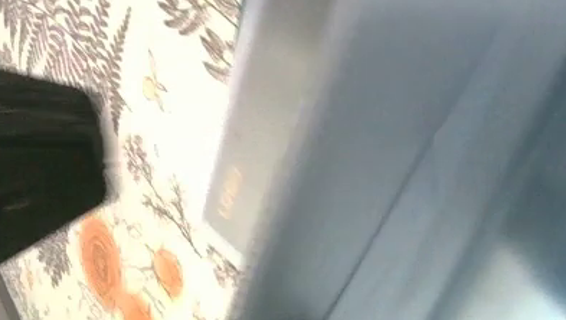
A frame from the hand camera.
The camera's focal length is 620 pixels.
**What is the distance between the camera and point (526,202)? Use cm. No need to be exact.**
That's 12 centimetres.

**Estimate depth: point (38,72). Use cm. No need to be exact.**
29 centimetres.

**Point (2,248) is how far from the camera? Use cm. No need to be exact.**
9 centimetres or so.

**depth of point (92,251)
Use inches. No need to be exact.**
That's 11 inches.

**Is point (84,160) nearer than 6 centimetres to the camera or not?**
No.

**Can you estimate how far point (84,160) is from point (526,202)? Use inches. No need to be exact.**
It's about 3 inches.

